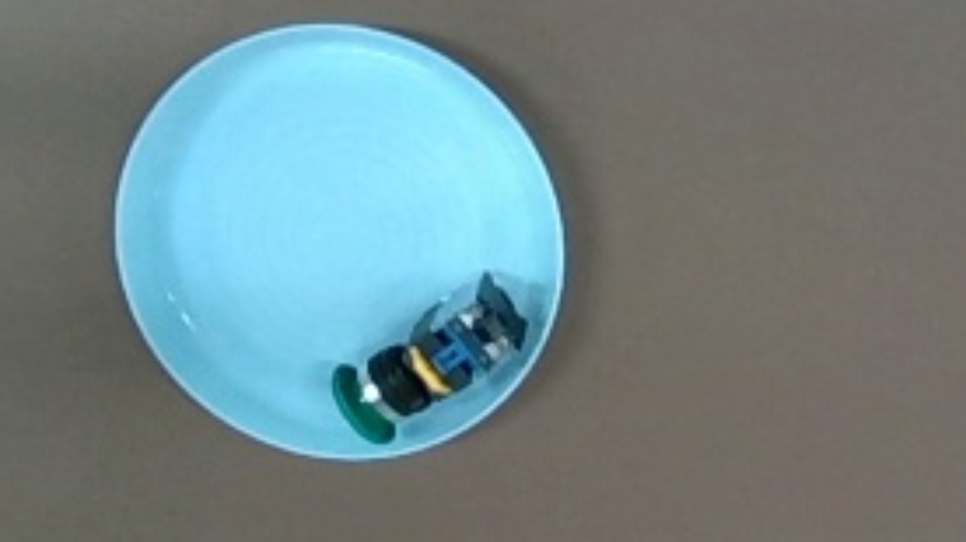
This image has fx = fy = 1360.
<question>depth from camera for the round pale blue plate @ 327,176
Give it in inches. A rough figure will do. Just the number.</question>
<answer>22</answer>
